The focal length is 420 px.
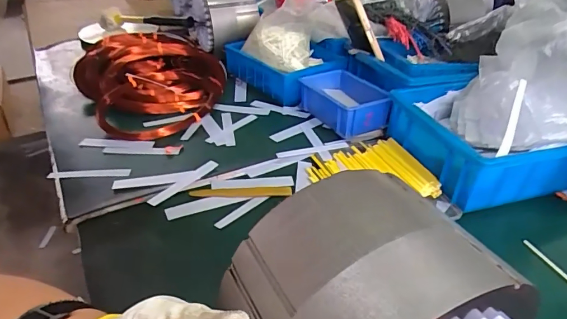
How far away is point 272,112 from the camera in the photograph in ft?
2.369

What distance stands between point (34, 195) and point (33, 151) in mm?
214

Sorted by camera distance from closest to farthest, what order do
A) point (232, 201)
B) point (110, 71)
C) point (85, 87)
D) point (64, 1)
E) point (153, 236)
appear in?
point (153, 236)
point (232, 201)
point (110, 71)
point (85, 87)
point (64, 1)

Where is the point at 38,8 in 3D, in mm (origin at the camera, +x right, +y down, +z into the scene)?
(-774, -478, 1297)

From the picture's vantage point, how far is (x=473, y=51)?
2.424ft

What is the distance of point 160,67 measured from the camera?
839mm

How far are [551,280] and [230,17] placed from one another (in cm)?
71.6

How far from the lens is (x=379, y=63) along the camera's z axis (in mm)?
699

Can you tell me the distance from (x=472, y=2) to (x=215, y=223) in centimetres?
91.5

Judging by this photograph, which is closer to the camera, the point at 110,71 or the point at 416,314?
the point at 416,314

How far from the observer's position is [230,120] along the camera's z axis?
70.1 cm

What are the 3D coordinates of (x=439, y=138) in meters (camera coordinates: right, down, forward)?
(0.194, -0.026, 0.524)

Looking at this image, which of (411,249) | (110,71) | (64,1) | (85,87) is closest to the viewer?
(411,249)

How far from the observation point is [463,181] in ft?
1.688

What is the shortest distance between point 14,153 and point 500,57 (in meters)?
1.910

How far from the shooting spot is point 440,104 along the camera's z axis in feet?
2.125

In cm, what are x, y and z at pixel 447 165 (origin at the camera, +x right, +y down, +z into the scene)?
(20.7, 0.8, 53.3)

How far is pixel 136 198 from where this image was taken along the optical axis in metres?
0.510

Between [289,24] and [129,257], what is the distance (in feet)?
1.695

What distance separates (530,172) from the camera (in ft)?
1.666

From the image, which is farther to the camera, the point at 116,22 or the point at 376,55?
the point at 116,22

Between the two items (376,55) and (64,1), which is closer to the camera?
(376,55)

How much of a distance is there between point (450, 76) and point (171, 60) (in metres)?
0.513
